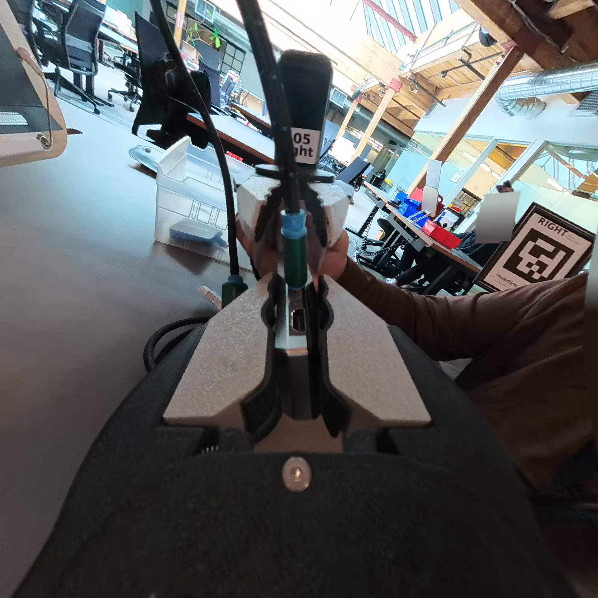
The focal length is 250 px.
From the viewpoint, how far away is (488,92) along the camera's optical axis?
3.42 m

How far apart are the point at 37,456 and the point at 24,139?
0.786 feet

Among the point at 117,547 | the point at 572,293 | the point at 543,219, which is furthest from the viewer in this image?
the point at 543,219

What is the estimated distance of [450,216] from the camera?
3.53 metres

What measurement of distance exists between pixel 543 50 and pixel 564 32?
0.20 m

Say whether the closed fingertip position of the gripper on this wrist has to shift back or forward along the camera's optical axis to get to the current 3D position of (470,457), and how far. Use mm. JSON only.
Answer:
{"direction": "back", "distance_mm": 96}

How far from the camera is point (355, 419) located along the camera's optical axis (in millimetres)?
67

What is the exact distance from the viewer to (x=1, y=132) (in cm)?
19.4

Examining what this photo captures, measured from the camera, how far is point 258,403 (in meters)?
0.07

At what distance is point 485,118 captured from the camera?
4682 millimetres

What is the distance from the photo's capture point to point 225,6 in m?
4.91

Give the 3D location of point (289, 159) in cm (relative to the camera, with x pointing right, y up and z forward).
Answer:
(-0.4, 5.1, 9.3)

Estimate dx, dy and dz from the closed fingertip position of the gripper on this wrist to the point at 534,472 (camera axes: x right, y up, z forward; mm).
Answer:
(276, -218, 141)

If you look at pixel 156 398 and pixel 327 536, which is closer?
pixel 327 536

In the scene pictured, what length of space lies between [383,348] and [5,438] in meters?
0.21

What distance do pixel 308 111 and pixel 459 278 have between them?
2.75m

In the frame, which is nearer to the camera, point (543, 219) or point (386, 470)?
point (386, 470)

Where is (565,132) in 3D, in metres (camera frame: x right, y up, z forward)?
(3.643, 2.279, 3.434)

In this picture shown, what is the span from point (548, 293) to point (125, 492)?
0.49 m

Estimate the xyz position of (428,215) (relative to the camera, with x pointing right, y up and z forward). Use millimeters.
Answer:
(1225, 792, 2375)

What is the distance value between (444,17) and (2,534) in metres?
7.19

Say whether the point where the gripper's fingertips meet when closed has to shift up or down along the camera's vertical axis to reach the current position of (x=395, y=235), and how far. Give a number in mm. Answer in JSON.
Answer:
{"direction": "up", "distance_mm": 793}

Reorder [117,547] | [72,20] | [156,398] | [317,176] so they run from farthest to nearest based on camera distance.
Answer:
[72,20] → [317,176] → [156,398] → [117,547]

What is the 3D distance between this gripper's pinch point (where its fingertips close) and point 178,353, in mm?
87

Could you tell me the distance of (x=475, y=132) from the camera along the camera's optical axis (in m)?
4.86

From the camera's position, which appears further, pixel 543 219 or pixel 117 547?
pixel 543 219

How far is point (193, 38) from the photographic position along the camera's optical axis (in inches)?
195.62
